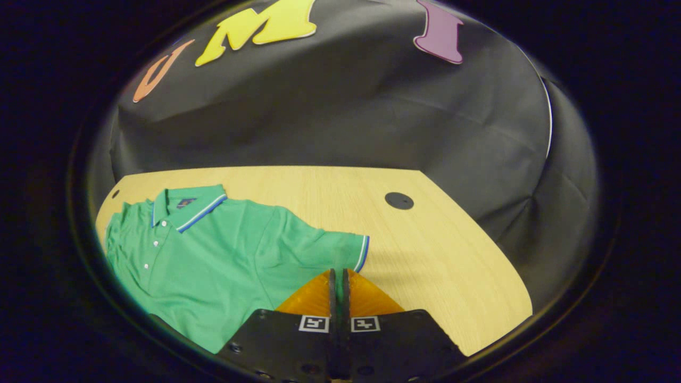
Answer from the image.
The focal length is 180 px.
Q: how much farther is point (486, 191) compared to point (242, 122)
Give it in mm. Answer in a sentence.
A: Point (486, 191) is farther by 50 millimeters.
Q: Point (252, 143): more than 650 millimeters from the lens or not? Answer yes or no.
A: no
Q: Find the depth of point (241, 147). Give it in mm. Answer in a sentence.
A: It's about 350 millimeters away.
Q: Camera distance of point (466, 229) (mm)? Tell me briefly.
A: Close to 239 millimeters.
